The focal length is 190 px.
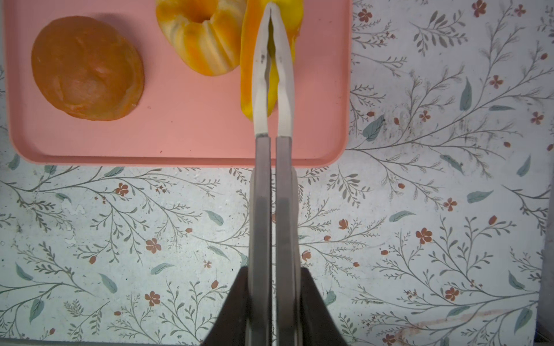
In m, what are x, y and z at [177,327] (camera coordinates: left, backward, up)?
(0.123, -0.243, -0.188)

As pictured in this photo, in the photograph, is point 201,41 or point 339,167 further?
point 339,167

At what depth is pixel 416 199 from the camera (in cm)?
23.1

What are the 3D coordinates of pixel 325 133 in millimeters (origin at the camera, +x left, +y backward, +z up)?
(-58, -224, 38)

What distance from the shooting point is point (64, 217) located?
0.236 m

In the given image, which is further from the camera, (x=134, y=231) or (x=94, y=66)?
(x=134, y=231)

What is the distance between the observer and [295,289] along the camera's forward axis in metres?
0.070

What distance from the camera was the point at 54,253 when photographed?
23.9 centimetres

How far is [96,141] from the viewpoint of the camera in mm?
227

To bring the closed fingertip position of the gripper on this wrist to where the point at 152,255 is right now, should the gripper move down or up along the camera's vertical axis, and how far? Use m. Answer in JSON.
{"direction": "down", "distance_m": 0.050}

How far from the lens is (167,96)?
0.734ft

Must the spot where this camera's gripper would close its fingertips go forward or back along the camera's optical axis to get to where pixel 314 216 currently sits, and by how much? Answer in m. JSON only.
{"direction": "forward", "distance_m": 0.139}

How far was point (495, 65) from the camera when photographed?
221 mm

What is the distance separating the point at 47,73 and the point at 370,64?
1.055 feet

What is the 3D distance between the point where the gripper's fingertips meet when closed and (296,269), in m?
0.027

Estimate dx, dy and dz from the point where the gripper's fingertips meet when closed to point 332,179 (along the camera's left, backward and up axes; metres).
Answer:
(-0.069, -0.136, 0.038)

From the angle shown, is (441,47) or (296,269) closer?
(296,269)

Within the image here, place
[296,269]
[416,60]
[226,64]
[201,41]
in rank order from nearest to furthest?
1. [296,269]
2. [201,41]
3. [226,64]
4. [416,60]

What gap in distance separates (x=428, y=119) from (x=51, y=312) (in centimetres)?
51.2

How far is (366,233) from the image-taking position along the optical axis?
9.21 inches

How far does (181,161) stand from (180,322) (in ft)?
0.622

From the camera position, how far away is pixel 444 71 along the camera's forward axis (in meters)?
0.222

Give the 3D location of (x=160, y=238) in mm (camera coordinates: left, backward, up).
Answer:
(141, -237, -80)

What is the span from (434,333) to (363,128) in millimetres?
255

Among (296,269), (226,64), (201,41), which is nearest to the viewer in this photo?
(296,269)

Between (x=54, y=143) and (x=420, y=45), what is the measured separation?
0.438 metres

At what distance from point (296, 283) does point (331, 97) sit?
0.650 ft
